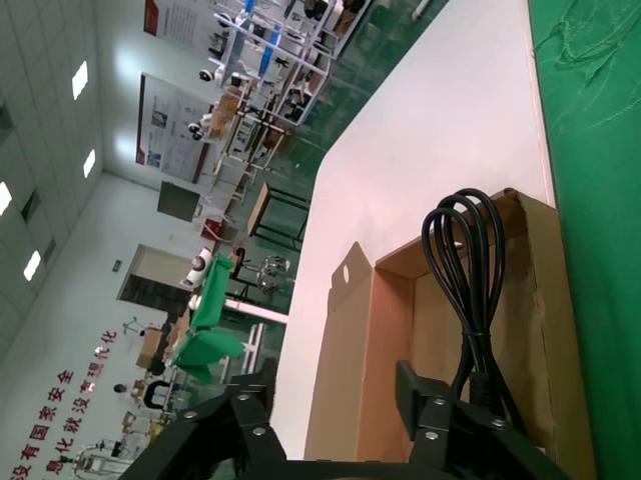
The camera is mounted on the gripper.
1. how far away is the surface at (221, 189) from the camera in this shot
[cm]
643 cm
2. What depth would a depth sensor at the camera report for the surface at (68, 244)? [cm]
641 cm
3. Need depth of the box floor near (432, 330) from the camera. [cm]
38 cm
